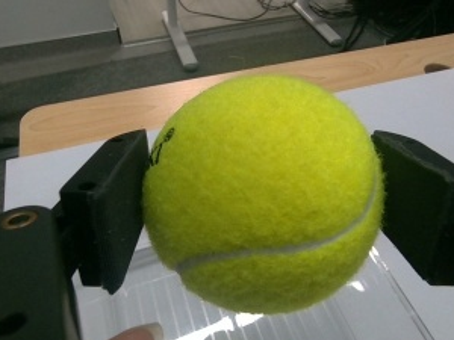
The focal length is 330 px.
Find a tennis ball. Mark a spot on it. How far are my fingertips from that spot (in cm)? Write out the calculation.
Where the fingertips would meet: pixel (252, 167), depth ≈ 10.8 cm
Tennis ball: pixel (262, 195), depth ≈ 7.8 cm
Forward = object depth - fingertip depth = 7.8 - 10.8 = -3.0 cm
Right of the fingertips ≈ 0.1 cm
Down from the fingertips ≈ 0.8 cm
Straight-line distance = √(forward² + right² + down²) = √((-3.0)² + 0.1² + 0.8²) = 3.1 cm
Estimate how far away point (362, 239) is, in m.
0.086
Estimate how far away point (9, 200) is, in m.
0.281
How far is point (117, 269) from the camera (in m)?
0.084
